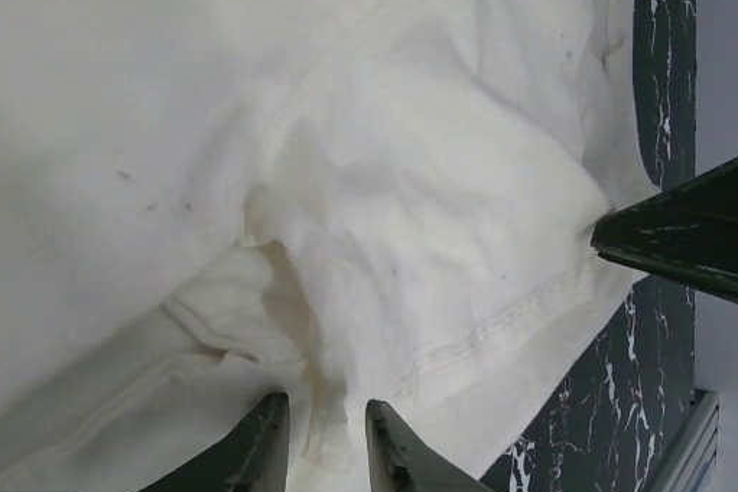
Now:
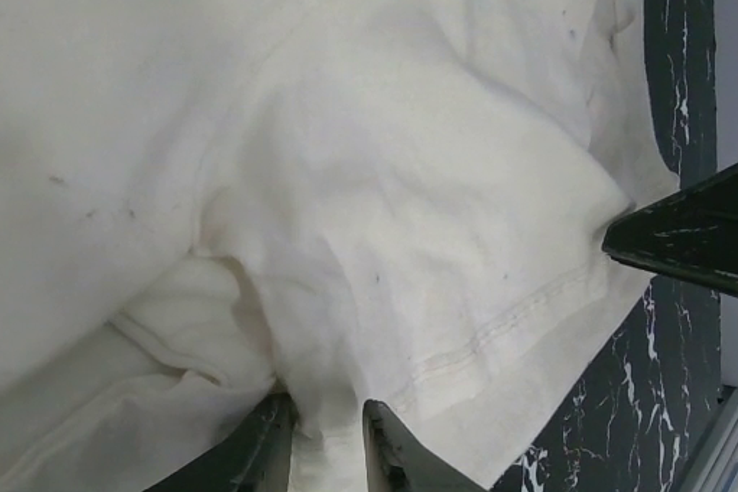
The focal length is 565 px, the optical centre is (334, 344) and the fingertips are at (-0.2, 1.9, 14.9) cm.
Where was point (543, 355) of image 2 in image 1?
[534, 352]
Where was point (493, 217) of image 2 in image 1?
[494, 222]
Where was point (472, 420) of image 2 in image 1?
[469, 409]
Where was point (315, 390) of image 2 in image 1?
[338, 372]
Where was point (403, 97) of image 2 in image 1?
[421, 109]
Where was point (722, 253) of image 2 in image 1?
[703, 249]
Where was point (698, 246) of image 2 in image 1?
[680, 243]
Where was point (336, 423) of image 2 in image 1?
[354, 404]
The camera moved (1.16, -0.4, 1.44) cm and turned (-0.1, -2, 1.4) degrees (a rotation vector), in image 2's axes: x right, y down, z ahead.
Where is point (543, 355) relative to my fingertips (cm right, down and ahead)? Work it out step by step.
Match in image 1: (534, 352)
Lens distortion: small
With the camera's turn undone = (534, 352) rotated by (0.1, 2, -1.4) degrees = (557, 346)
Shift in x = 557 − 543 = 14 px
Pixels from centre = 557 − 334 = 223 px
Depth = (focal length × move right − pixels from centre × move ahead) / shift = (565 × 1.16 − 223 × 1.44) / 14 = (655.4 − 321.12) / 14 = 334.28 / 14 = 23.9 cm
Right of the camera = (x − centre x) × depth / focal length = (543 − 334) × 23.9 / 565 = 8.8 cm
Down from the camera = (y − centre y) × depth / focal length = (355 − 344) × 23.9 / 565 = 0.5 cm
From the fingertips = (right, down, depth) − fingertips = (8.8, 0.5, 23.9) − (-0.2, 1.9, 14.9) = (9.0, -1.4, 9.0) cm
Between the fingers? no
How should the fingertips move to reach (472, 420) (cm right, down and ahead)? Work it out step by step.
Match in image 1: (469, 409)
Lens distortion: small
With the camera's turn undone = (469, 409) rotated by (0.1, 2, -1.4) degrees = (492, 405)
Shift in x = 492 − 472 = 20 px
Pixels from centre = 492 − 334 = 158 px
Depth = (focal length × move right − pixels from centre × move ahead) / shift = (565 × 1.16 − 158 × 1.44) / 20 = (655.4 − 227.52) / 20 = 427.88 / 20 = 21.4 cm
Right of the camera = (x − centre x) × depth / focal length = (472 − 334) × 21.4 / 565 = 5.2 cm
Down from the camera = (y − centre y) × depth / focal length = (420 − 344) × 21.4 / 565 = 2.9 cm
From the fingertips = (right, down, depth) − fingertips = (5.2, 2.9, 21.4) − (-0.2, 1.9, 14.9) = (5.4, 1.0, 6.5) cm
Between the fingers? no
